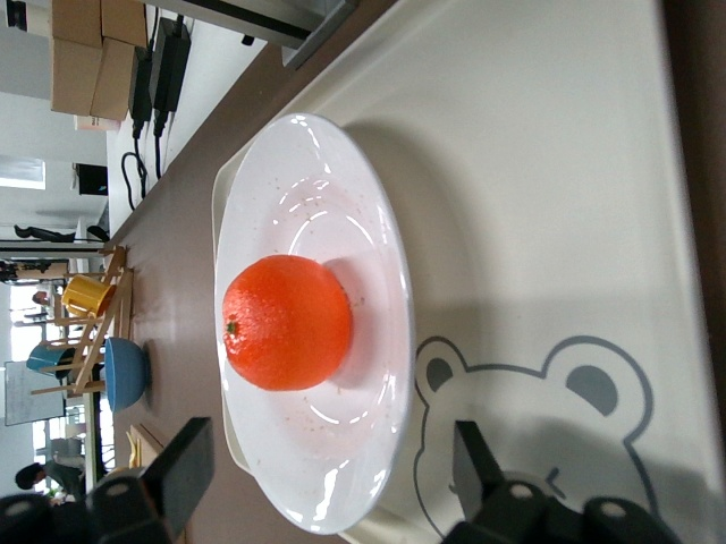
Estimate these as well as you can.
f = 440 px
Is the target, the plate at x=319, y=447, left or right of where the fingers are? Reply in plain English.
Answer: Relative to my fingers, the plate at x=319, y=447 is on my left.
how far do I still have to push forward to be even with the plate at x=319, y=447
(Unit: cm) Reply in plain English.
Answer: Moving straight along its axis, the tool tip reaches the level of the plate at x=319, y=447 after 9.7 centimetres.
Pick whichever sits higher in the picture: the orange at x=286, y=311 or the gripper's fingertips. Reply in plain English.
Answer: The orange at x=286, y=311 is higher in the picture.
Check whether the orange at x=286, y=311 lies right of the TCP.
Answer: No.
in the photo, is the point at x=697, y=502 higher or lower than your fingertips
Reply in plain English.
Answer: In the photo, the point at x=697, y=502 appears lower than the fingertips.
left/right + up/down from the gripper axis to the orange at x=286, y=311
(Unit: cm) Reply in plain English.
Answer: The sideways and vertical offset from the gripper's axis to the orange at x=286, y=311 is 2.7 centimetres left and 3.6 centimetres up.
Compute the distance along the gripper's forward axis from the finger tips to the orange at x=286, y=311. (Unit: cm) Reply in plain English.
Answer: The along-axis distance from the fingertips to the orange at x=286, y=311 works out to 5.3 centimetres.
